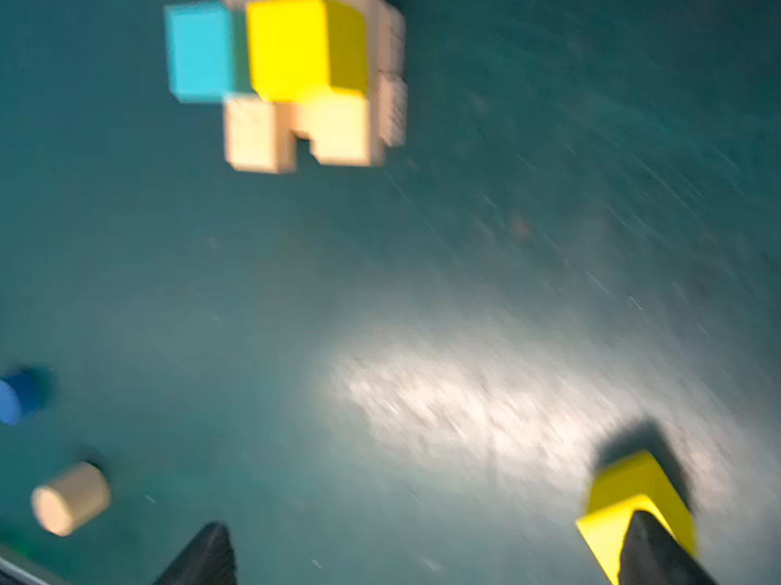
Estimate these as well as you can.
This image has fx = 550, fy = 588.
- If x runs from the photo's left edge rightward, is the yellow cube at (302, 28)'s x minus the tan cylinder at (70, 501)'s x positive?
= yes
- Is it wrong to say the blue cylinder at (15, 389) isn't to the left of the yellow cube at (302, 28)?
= yes
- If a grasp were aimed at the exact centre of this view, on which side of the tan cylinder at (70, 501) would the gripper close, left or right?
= right
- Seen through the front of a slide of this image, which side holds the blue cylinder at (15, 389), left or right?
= left
